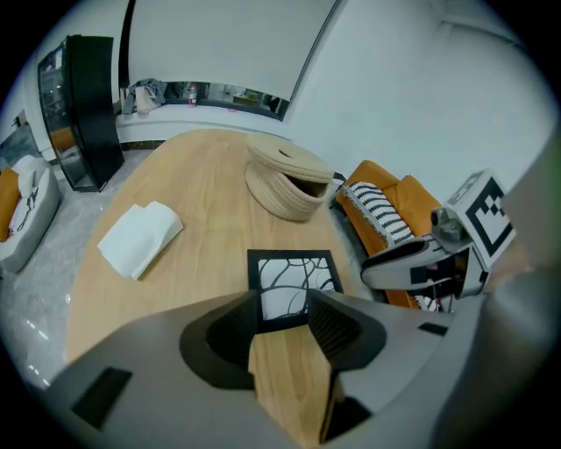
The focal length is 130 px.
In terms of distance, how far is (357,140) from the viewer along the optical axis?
3.929 feet

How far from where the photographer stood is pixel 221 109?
0.973 meters

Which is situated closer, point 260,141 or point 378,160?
point 260,141

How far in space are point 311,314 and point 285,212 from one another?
0.597 feet

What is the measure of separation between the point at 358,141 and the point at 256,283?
1.711m

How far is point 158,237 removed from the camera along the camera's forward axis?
135mm

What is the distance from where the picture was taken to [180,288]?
5.34 inches

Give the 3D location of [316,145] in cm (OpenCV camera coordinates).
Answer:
(38.2, -84.6, 124.3)

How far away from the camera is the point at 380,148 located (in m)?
1.244

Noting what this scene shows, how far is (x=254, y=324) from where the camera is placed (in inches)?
3.51

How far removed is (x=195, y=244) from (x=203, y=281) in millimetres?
57

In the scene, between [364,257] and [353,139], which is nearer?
[364,257]

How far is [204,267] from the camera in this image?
0.163 metres

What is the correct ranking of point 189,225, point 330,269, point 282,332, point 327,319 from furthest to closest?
1. point 330,269
2. point 189,225
3. point 282,332
4. point 327,319

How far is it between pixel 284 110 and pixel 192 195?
1.501 m

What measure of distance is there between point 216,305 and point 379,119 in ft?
6.096

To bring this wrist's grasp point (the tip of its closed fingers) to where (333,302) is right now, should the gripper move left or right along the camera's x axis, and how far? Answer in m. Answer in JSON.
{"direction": "right", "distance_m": 0.022}

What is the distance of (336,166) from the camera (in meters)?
1.465

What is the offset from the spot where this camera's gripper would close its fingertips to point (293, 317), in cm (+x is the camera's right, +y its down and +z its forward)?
(1.0, 6.9, 4.3)

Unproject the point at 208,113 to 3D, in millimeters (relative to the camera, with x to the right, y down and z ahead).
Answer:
(-621, -974, 862)

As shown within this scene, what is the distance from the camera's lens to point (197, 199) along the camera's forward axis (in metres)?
0.224

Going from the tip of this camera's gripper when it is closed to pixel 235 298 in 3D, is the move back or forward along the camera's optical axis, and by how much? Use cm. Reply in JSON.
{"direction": "back", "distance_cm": 3.1}

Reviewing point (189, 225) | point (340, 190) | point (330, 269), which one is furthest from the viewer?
point (340, 190)

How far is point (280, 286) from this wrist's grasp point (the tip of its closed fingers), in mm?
73

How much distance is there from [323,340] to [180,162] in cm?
41.2

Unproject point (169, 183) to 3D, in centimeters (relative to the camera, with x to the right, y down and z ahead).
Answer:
(-22.8, -8.7, 22.1)

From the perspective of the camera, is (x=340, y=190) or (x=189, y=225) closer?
(x=189, y=225)
